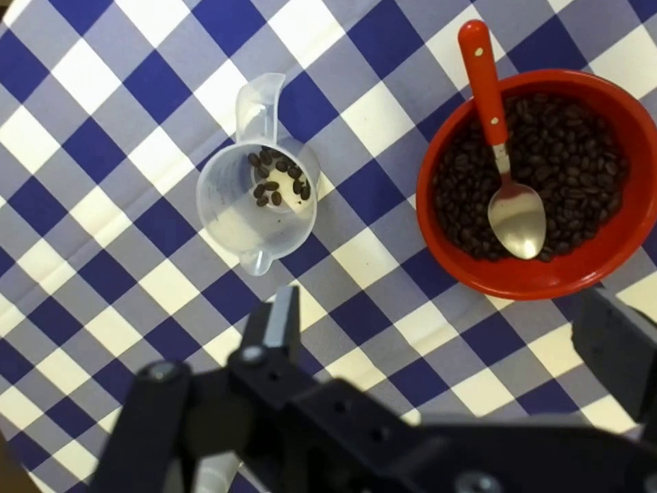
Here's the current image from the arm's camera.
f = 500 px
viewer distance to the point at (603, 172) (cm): 37
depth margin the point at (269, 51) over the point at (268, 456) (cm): 27
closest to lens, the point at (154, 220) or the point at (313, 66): point at (313, 66)
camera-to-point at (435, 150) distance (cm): 36
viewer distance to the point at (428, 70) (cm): 38
